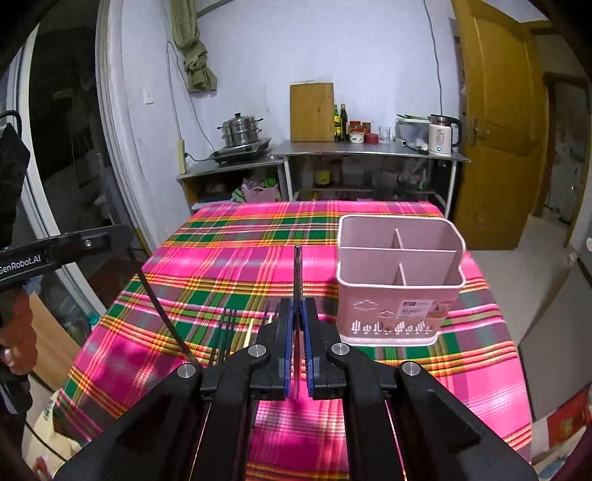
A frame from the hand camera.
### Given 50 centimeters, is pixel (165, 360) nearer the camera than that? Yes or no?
Yes

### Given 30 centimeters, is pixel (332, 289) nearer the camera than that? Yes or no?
No

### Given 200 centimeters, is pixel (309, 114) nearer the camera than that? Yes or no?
Yes

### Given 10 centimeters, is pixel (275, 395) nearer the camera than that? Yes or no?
Yes

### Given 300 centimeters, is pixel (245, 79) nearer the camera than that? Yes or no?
Yes

